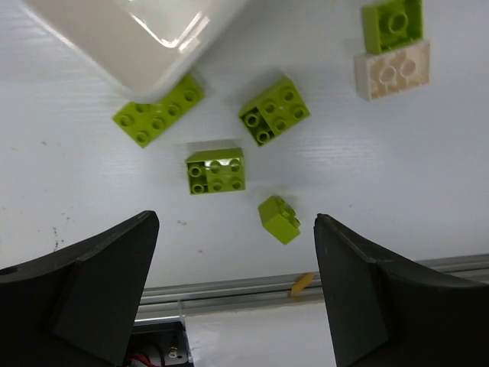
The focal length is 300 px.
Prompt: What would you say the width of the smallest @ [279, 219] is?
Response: About 1.7 in

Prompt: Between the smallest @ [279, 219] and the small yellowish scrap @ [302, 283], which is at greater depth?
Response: The small yellowish scrap

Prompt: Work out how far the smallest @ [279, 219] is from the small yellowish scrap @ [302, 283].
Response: About 4.9 in

